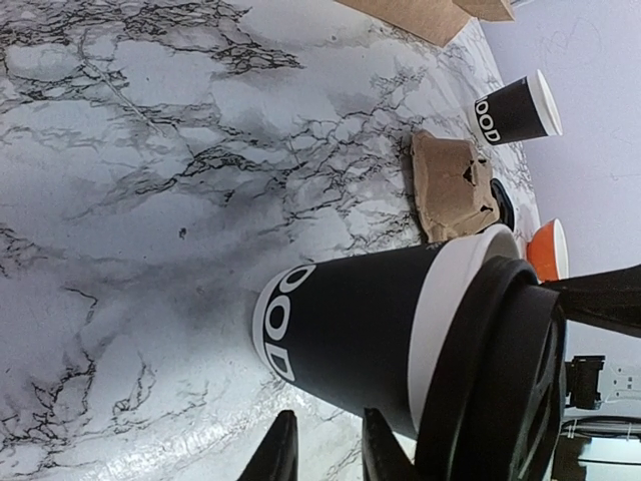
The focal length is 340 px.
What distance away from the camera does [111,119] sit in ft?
0.42

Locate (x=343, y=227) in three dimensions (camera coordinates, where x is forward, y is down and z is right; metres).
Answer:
(0.217, -0.012, 0.011)

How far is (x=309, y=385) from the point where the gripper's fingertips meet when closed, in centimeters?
3.8

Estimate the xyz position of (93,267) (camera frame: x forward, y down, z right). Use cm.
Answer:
(12.0, 0.8, -9.8)

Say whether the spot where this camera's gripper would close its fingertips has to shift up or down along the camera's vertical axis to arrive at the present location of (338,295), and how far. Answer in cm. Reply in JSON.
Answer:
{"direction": "up", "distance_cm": 3.6}

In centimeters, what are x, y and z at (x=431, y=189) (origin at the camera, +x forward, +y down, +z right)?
(26.5, -4.7, 8.5)

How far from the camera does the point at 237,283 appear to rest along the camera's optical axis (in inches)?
6.48

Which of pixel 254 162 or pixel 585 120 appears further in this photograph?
pixel 585 120

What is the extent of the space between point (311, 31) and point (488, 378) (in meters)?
0.26

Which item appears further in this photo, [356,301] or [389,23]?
[389,23]

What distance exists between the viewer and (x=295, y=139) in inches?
7.90

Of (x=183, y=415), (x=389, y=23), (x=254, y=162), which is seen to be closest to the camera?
(x=183, y=415)

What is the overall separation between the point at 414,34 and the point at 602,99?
48.6cm

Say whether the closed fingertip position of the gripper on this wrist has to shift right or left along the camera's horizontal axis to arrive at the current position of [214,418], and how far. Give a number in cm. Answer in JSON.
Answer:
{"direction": "left", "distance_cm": 5.6}

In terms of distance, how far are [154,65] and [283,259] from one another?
128 millimetres

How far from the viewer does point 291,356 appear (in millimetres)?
133

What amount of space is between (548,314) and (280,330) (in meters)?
0.10

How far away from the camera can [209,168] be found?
0.529 ft

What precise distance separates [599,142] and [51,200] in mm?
807

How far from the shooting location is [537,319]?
0.229ft

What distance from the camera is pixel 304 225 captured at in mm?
197

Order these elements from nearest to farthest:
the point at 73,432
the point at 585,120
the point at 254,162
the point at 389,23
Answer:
1. the point at 73,432
2. the point at 254,162
3. the point at 389,23
4. the point at 585,120

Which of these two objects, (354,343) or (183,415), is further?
(183,415)

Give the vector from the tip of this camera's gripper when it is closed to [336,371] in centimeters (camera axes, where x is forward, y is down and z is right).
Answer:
(1.9, -1.0, 0.2)

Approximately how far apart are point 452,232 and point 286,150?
6.82 inches

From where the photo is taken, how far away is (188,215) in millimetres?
152

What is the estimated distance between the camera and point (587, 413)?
22.31 inches
